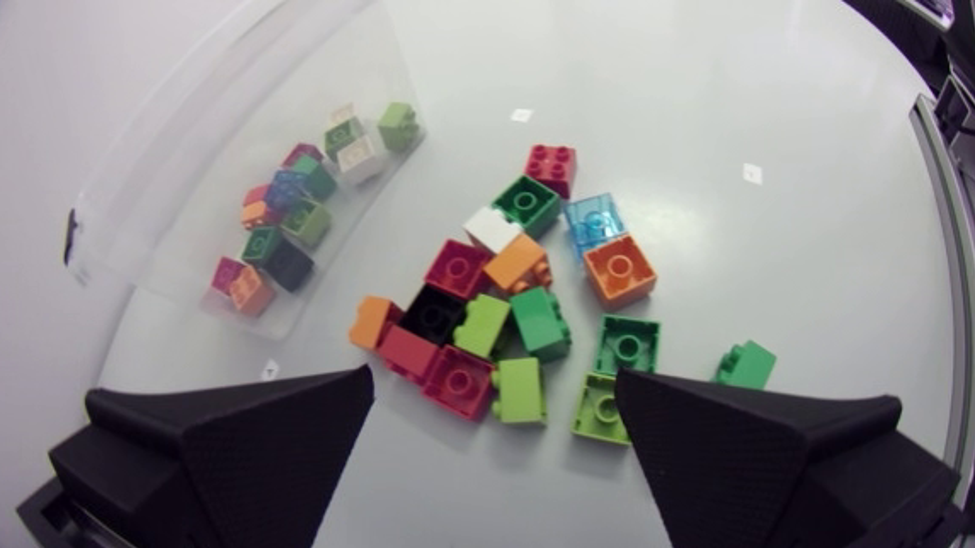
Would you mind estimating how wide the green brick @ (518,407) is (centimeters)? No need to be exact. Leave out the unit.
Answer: 2
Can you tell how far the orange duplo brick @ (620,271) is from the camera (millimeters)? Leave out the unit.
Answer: 213
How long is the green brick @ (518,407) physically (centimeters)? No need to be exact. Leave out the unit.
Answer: 3
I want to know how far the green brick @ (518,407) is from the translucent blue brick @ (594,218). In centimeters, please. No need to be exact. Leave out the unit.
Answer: 12
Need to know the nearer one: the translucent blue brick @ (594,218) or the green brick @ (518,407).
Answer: green brick
